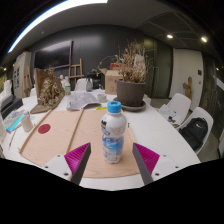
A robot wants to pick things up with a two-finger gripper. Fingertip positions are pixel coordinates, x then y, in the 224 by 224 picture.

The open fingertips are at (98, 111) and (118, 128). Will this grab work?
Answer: No

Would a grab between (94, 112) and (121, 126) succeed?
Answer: No

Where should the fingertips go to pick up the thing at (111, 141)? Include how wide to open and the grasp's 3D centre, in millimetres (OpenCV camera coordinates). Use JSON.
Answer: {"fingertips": [[98, 113], [127, 120]], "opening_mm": 70, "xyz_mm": [0, 12, 196]}

